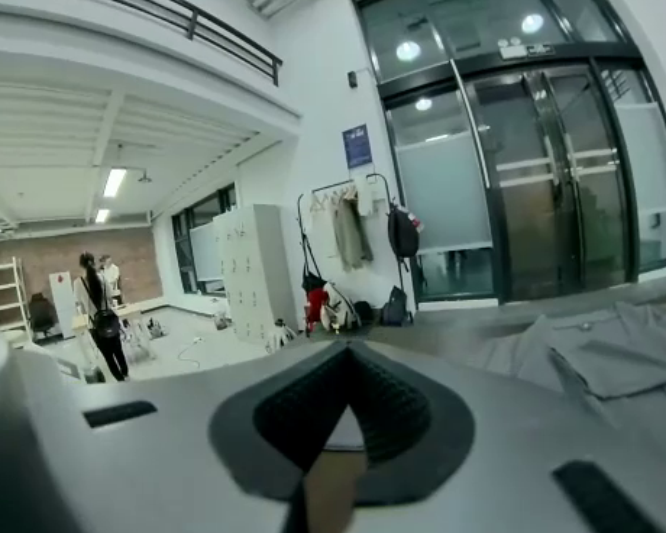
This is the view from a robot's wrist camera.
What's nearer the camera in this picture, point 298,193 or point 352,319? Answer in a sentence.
Depth-wise, of point 298,193 and point 352,319, the nearer is point 352,319.
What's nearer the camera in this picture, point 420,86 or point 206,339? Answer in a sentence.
Depth-wise, of point 420,86 and point 206,339, the nearer is point 420,86.
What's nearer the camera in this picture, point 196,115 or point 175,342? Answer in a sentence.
Depth-wise, of point 196,115 and point 175,342, the nearer is point 196,115.
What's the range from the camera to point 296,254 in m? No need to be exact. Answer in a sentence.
Measured from the camera, point 296,254 is 2.8 m away.
